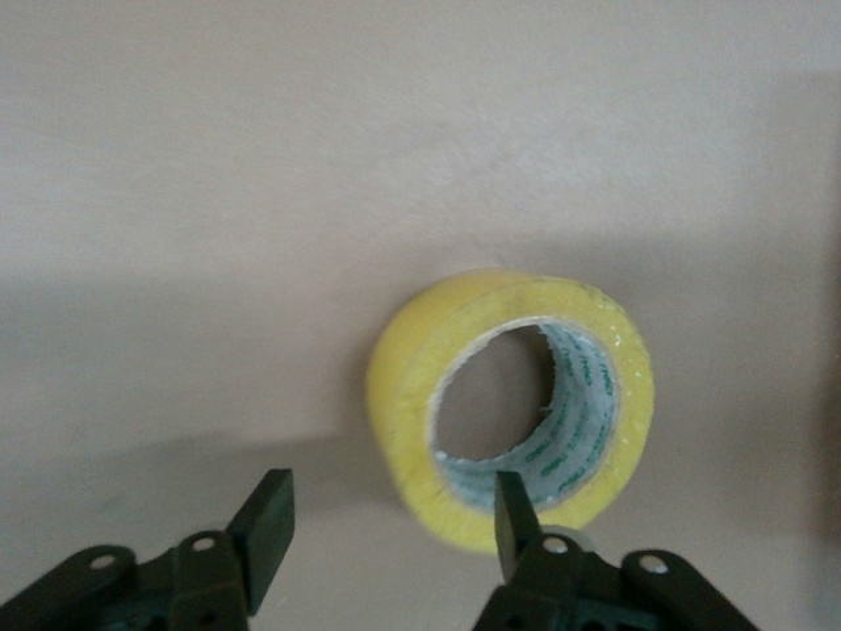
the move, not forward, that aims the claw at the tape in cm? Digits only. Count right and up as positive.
(+7.2, +0.1)
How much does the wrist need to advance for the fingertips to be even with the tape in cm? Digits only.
4.3
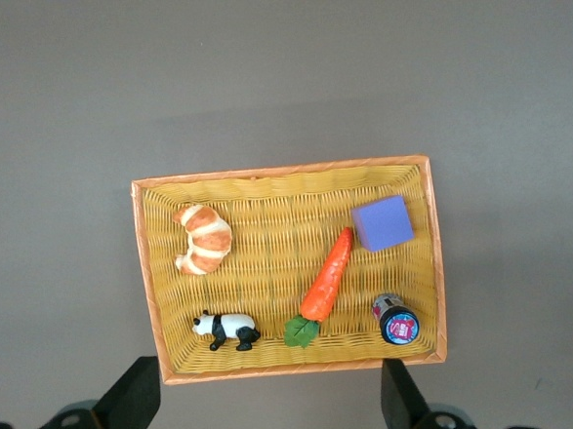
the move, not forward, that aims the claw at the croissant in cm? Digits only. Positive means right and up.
(-10.5, +3.0)
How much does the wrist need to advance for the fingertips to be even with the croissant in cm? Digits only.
35.0
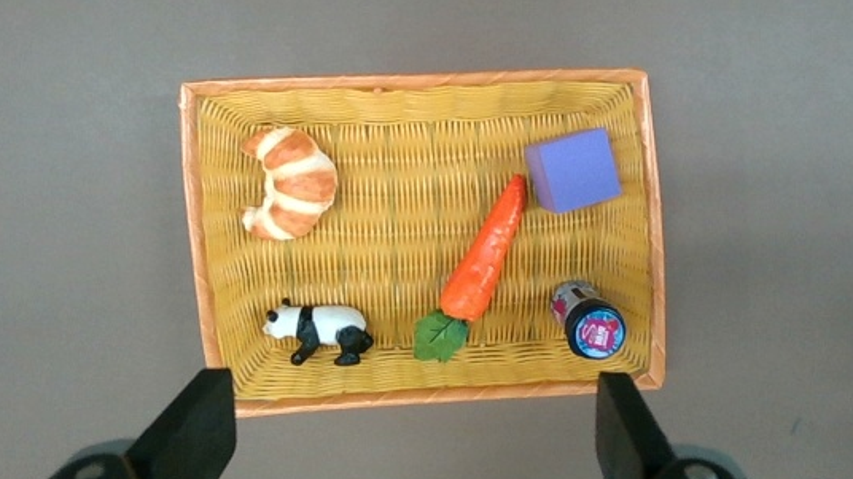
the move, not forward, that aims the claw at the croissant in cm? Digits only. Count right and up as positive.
(-11.9, +2.4)
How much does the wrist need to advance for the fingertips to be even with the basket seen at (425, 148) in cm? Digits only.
42.1
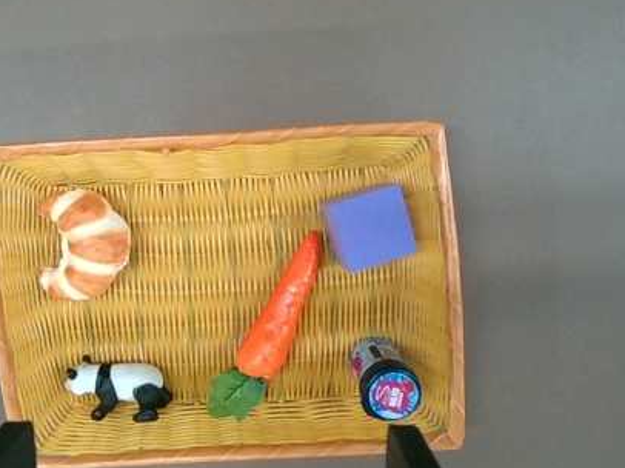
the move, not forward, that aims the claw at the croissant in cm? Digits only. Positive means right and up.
(-12.2, +3.4)
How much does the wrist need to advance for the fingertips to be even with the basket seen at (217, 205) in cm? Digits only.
39.8
